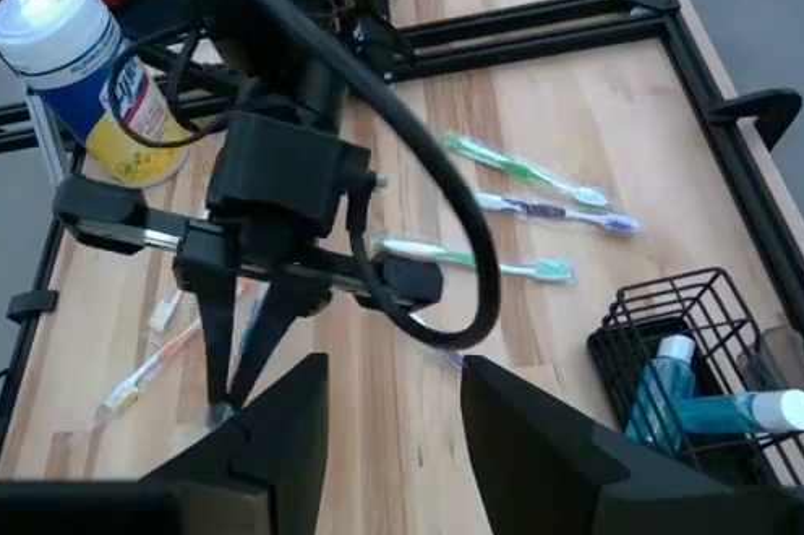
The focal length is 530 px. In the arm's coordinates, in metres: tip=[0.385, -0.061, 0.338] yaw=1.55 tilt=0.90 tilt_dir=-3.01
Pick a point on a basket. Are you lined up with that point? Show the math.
Basket: at (704, 378)
Going straight down, the gripper lands at: (442, 531)
Offset right in the image ~ 0.214 m
Offset up in the image ~ 0.105 m
Image right, in the arm's axes = (cos(yaw), sin(yaw)) = (cos(1.55), sin(1.55)) = (0.021, 1.000)
Image up, in the arm's axes = (-sin(yaw), cos(yaw)) = (-1.000, 0.021)
Move = offset right * image right + offset up * image up = 0.214 * (0.021, 1.000) + 0.105 * (-1.000, 0.021) = (-0.101, 0.216) m
Target = tip + move = (0.385, -0.061) + (-0.101, 0.216) = (0.284, 0.155) m
Distance to move = sqrt((-0.101)**2 + 0.216**2) = 0.238 m
Lined up (within 0.02 m)? 0.238 >= 0.02, so no
